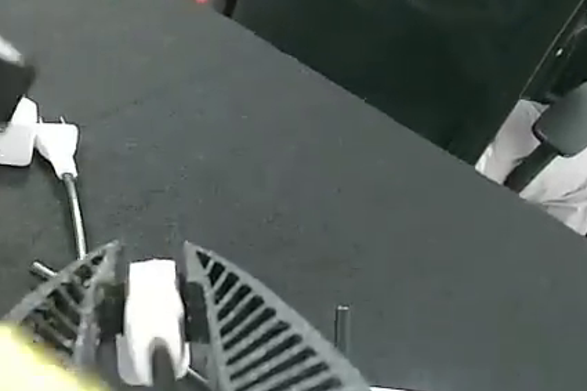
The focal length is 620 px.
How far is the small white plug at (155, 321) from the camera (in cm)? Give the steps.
Physical size ≈ 1.2 cm
Edge pixels: (124, 324), (184, 319)
Apparent size = √((184 - 124)² + (324 - 319)²) = 60 px
Distance from the camera = focal length · physical size / apparent size = 620 · 1.2 / 60 = 12.4 cm
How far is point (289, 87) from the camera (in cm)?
44.9
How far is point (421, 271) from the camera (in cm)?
33.0
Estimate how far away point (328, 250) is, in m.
0.324
